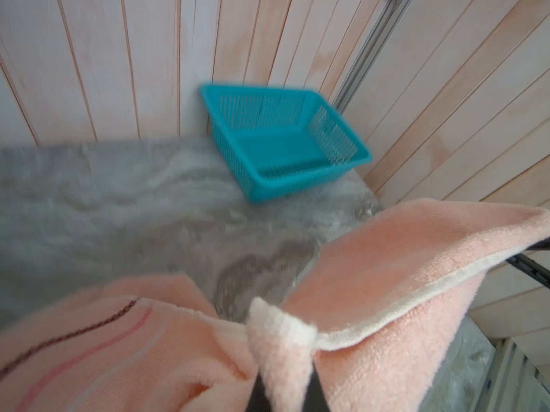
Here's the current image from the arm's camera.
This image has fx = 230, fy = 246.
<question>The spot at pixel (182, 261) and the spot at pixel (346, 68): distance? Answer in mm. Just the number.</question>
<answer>636</answer>
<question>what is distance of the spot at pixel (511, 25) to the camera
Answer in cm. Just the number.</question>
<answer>42.7</answer>
